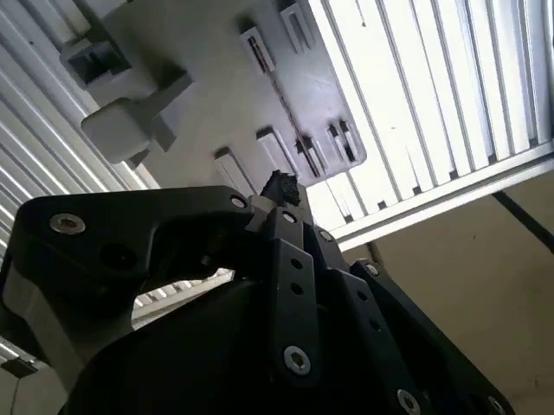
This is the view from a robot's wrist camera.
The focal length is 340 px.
Looking through the camera, pixel (198, 155) is about 34 centimetres away.
Pixel (481, 21) lies at roughly 28 centimetres from the camera.
The camera is separated from pixel (514, 167) by 36 centimetres.
